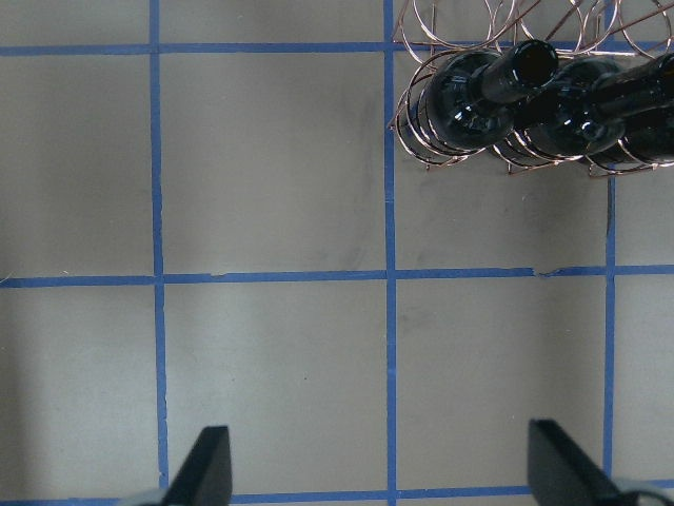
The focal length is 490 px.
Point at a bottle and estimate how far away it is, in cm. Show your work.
Position in the image: (461, 113)
Opposite edges: (441, 67), (513, 124)
Size in the image = sqrt((513 - 441)^2 + (124 - 67)^2) = 92 px
True size: about 6.5 cm
Distance = focal length * true size / size in the image = 490 * 6.5 / 92 = 34.6 cm
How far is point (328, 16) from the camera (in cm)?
50.5
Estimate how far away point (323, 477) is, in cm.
52.5
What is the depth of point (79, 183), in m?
0.505
